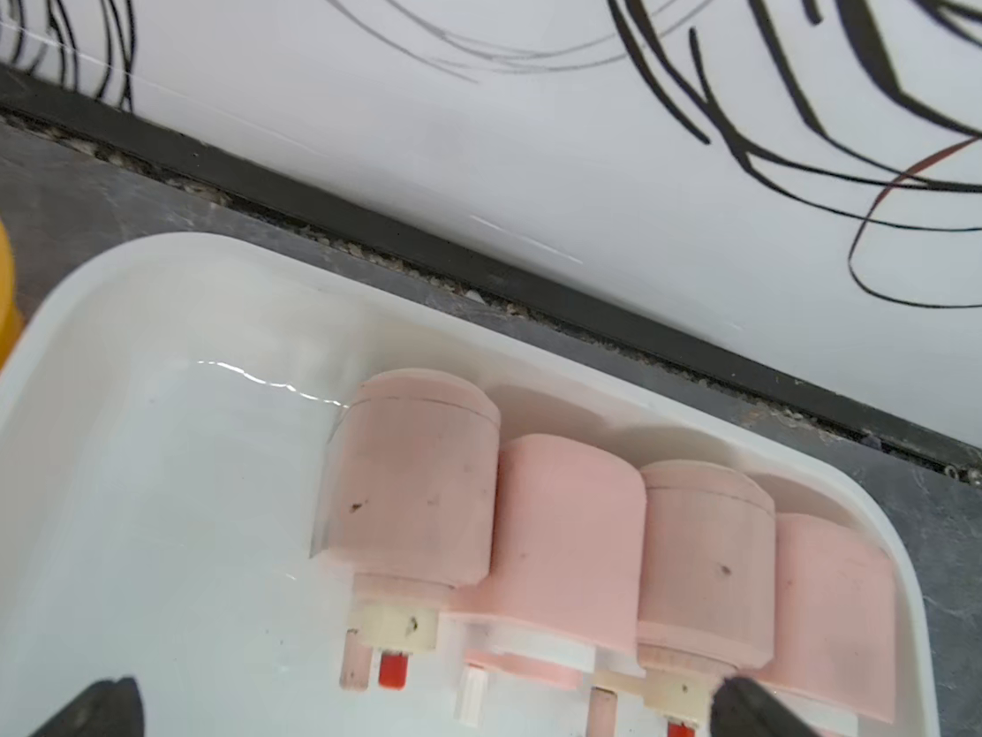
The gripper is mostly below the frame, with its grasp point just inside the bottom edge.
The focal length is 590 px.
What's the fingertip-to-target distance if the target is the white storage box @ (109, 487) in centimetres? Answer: 17.9 cm
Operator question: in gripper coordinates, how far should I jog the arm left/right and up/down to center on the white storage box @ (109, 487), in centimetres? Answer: left 12.2 cm, down 5.1 cm
